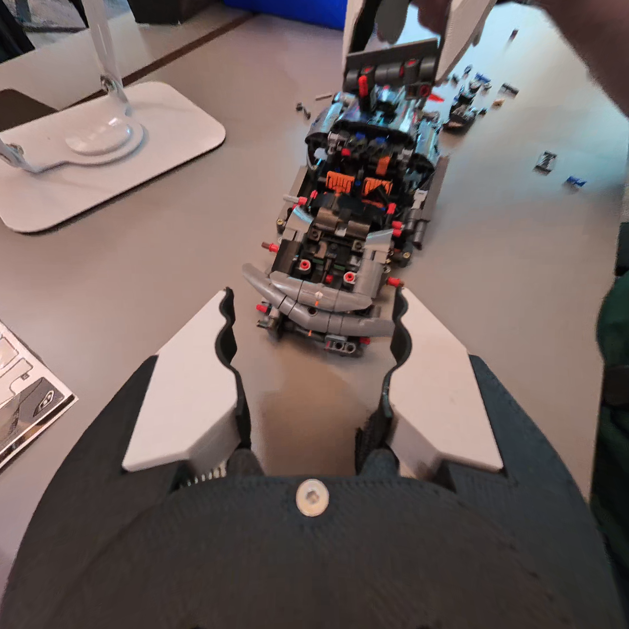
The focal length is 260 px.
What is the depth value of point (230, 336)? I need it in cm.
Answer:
10.2 cm.
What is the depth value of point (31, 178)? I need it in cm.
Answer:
25.7 cm.
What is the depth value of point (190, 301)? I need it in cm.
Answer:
20.8 cm.
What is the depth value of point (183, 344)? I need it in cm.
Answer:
9.2 cm.
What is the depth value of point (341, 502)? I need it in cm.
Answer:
4.9 cm.
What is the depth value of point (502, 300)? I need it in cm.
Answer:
21.7 cm.
